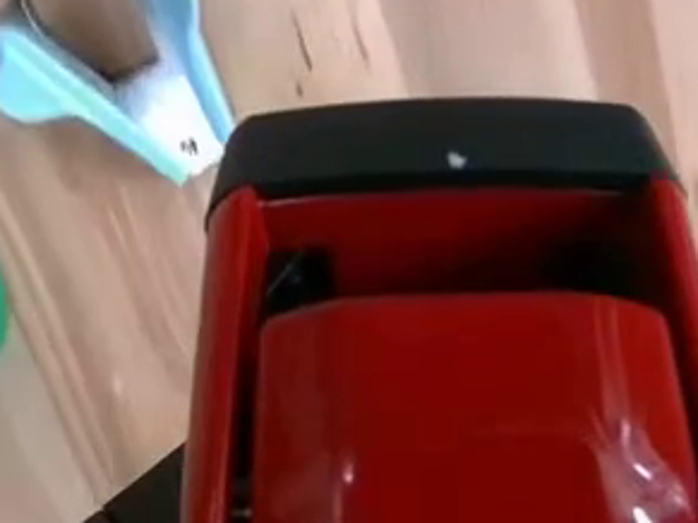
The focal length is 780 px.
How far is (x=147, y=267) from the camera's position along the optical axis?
215 millimetres

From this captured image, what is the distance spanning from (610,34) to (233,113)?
0.10 metres

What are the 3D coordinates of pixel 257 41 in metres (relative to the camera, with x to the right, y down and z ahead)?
(-0.023, -0.054, 0.194)

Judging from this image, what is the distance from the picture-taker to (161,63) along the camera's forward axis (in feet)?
0.60

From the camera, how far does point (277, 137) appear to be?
3.21 inches

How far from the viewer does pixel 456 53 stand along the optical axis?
19.6 centimetres

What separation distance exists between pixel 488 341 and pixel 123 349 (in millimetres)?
181

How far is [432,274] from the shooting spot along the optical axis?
8.1 cm

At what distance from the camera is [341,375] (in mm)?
62

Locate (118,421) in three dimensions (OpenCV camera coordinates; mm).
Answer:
(-70, 49, 233)

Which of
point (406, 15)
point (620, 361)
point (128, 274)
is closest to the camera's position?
point (620, 361)

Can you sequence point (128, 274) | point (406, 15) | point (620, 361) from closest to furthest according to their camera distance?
point (620, 361)
point (406, 15)
point (128, 274)

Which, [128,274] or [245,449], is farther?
[128,274]

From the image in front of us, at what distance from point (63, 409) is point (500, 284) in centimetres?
18.5

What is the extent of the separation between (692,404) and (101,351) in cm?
18.9

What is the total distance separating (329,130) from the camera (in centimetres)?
8.1

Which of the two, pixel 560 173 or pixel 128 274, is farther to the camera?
pixel 128 274

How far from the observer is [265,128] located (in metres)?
0.08

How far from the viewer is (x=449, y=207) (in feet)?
0.25

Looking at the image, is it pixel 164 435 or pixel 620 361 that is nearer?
pixel 620 361

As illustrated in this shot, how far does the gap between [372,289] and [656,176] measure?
0.03 meters

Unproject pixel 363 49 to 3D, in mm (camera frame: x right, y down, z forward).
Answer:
(4, -53, 196)

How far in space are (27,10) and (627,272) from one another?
0.17 metres
